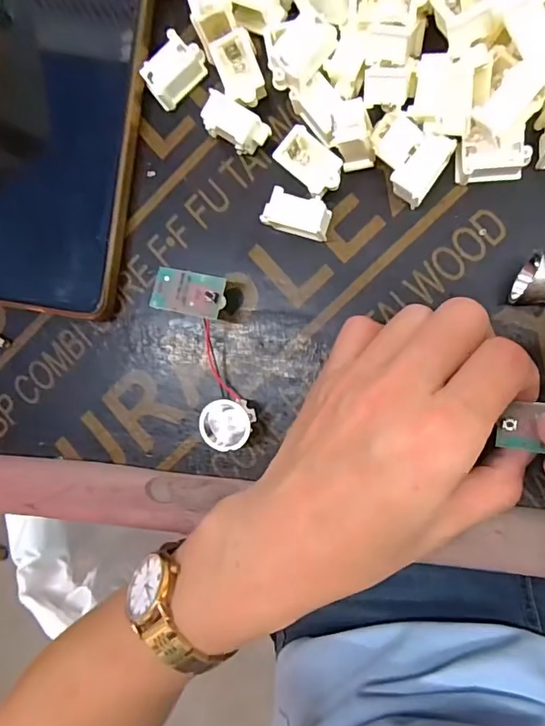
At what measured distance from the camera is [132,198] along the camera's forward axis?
9.54 inches

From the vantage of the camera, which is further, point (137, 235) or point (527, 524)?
point (137, 235)

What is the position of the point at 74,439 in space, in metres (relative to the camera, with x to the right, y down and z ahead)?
(-0.099, 0.039, 0.250)

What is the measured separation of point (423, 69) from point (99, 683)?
294 mm

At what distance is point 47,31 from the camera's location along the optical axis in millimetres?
315

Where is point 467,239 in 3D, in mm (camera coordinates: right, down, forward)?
(86, -53, 207)

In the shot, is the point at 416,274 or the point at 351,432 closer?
the point at 351,432

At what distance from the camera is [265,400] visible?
0.228 metres

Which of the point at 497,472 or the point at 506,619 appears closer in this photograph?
the point at 497,472

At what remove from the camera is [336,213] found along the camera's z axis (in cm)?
22.0

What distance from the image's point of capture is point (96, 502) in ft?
0.788

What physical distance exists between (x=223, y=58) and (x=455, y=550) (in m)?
0.239

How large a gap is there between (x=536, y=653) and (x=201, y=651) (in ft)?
0.792

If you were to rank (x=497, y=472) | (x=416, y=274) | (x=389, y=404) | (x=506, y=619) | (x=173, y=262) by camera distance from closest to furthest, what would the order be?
(x=389, y=404) < (x=497, y=472) < (x=416, y=274) < (x=173, y=262) < (x=506, y=619)

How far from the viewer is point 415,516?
0.154 meters

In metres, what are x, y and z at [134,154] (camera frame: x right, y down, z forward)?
(-0.064, -0.098, 0.239)

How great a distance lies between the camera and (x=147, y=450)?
0.789ft

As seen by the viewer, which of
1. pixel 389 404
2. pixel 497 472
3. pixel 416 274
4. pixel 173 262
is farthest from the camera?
pixel 173 262

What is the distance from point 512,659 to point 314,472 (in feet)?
0.796

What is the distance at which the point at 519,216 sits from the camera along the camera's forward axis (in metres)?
0.202

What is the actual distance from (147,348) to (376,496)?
0.139 m

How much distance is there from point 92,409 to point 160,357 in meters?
0.045

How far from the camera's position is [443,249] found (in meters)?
0.209
